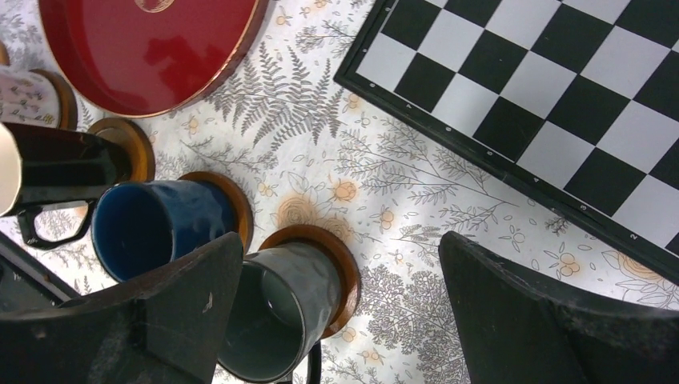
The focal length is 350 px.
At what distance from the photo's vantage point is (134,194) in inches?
11.55

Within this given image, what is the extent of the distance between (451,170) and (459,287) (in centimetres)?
17.6

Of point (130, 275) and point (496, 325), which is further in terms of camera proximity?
point (130, 275)

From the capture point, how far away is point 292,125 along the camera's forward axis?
1.080 feet

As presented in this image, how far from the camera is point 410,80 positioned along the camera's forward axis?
0.891 ft

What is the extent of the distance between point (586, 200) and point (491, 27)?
0.460ft

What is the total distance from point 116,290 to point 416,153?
0.248m

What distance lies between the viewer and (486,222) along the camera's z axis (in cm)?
28.0

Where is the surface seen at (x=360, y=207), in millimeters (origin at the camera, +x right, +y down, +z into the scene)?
(16, 10, 313)

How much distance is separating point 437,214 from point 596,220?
110 mm

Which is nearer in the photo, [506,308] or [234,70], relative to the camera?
[506,308]

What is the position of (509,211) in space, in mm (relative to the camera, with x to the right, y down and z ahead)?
(132, 12, 274)

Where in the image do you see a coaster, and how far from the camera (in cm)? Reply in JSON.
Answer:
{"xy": [348, 264], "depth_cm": 31.0}

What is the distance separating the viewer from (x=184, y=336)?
95mm

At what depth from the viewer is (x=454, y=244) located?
0.426ft

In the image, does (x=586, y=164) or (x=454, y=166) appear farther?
(x=454, y=166)

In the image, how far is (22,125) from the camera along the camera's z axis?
0.972 feet

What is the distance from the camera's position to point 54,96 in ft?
1.332
